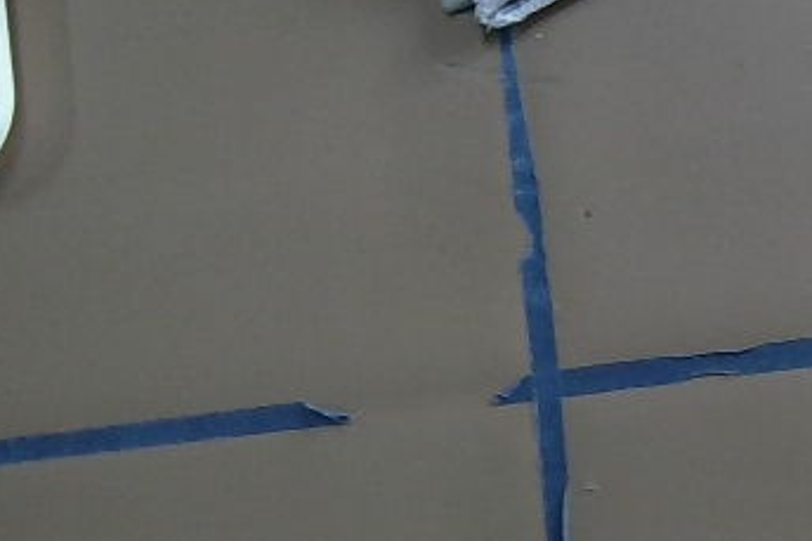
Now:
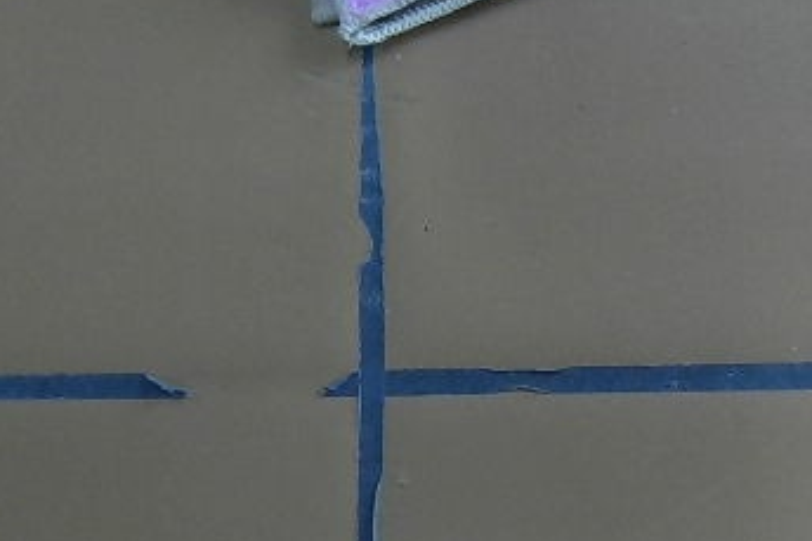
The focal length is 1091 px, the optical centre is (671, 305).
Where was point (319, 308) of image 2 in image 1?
[482, 310]
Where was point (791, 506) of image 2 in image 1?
out of view
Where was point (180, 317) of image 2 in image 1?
[334, 336]
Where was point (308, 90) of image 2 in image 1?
[445, 82]
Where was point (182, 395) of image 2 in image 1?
[345, 420]
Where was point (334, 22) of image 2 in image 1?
[467, 7]
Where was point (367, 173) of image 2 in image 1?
[518, 163]
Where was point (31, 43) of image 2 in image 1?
[149, 67]
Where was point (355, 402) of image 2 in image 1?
[531, 408]
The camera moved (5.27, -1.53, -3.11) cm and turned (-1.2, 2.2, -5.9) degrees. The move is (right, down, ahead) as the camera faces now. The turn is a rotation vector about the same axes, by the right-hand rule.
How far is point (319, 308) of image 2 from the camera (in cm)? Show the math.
In image 1: (482, 310)
Lens distortion: small
With the camera's turn undone = (482, 310) rotated by (1.2, -2.2, 5.9) degrees = (440, 265)
Disparity in x = 440 - 319 = 121 px
Pixels from centre = 440 - 671 = -231 px
Depth = (focal length * move right - pixels from centre * move ahead) / disparity = (1091 * 5.27 - (-231) * (-3.11)) / 121 = (5749.57 - 718.41) / 121 = 5031.16 / 121 = 41.6 cm
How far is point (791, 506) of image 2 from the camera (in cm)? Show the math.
In image 1: out of view, so can't triangulate
Depth by eye: about 39.1 cm
